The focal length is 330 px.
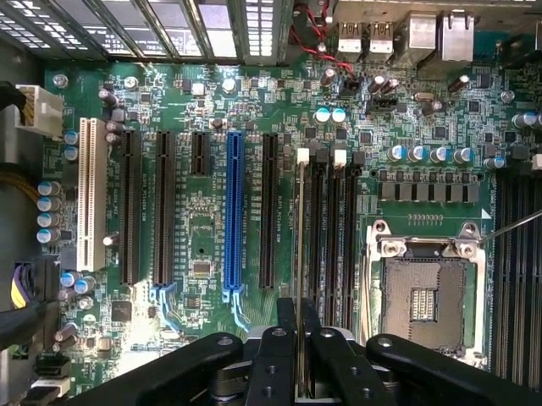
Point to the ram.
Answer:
(301,279)

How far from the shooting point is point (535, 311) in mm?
203

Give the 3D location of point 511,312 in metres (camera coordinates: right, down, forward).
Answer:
(0.149, 0.065, 0.203)

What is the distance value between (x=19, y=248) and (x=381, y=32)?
0.779 feet

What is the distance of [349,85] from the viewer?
0.610ft

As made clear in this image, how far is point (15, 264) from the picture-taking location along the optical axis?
173 millimetres

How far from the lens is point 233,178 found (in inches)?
7.55

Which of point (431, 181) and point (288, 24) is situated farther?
point (431, 181)

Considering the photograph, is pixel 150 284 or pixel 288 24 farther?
pixel 150 284

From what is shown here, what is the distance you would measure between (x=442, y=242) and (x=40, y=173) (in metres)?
0.244

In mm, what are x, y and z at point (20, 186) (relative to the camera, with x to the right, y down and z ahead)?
(-141, -11, 186)

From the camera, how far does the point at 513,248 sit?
0.668 ft

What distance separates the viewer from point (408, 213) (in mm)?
202

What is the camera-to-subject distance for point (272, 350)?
0.313 feet

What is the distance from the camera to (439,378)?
0.084m

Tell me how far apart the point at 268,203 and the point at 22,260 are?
0.145 m

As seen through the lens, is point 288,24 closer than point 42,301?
Yes

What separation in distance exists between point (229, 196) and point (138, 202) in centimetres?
5.5
